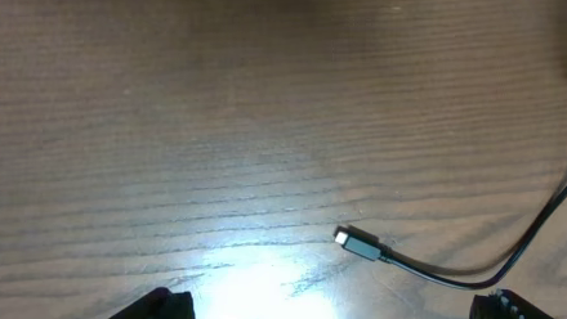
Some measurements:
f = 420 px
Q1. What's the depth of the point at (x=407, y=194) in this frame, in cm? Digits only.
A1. 23.5

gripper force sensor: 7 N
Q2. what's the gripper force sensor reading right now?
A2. the gripper force sensor reads 7 N.

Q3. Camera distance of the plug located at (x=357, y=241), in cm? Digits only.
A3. 23.0

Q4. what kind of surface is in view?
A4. a brown wood-grain tabletop

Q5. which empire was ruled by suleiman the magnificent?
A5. the ottoman empire

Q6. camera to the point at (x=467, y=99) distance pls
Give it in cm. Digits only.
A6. 23.1

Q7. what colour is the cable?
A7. black

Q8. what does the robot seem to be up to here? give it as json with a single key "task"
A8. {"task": "reaching for or handling a cable"}

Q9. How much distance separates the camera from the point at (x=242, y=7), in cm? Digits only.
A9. 21.2

